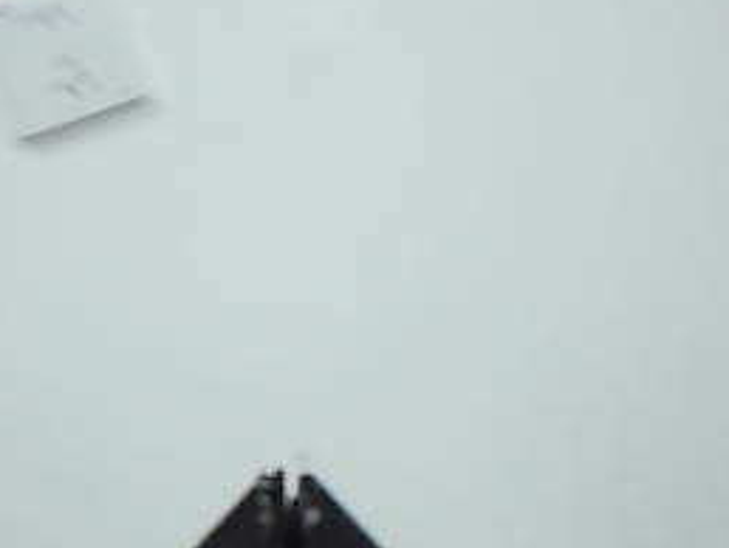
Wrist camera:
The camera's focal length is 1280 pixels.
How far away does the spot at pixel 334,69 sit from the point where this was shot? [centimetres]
85.0 cm
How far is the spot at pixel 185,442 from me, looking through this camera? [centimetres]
85.5 cm
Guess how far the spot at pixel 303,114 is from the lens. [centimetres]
84.9 cm
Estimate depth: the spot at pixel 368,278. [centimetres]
87.4 cm
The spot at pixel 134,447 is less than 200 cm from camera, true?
yes
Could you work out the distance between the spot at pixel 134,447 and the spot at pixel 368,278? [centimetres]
19.5 cm
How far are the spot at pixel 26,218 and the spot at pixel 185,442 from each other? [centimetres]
18.2 cm
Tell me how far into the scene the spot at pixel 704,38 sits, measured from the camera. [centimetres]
91.2 cm
